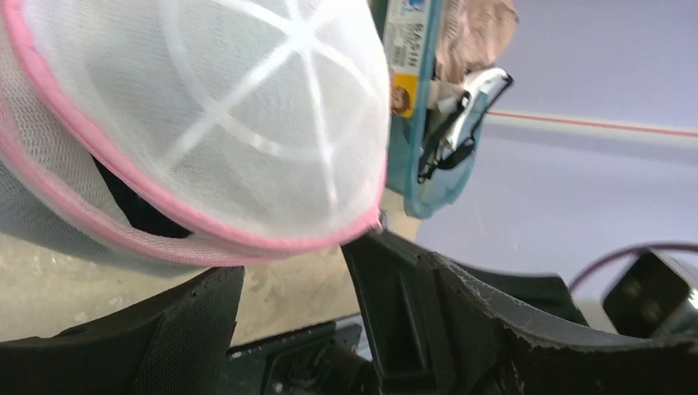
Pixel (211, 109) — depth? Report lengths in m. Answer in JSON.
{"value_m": 0.110}
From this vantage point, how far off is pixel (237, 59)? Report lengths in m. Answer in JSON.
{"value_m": 0.111}
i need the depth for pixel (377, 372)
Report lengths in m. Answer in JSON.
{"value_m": 0.182}
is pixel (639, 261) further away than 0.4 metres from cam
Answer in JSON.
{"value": false}
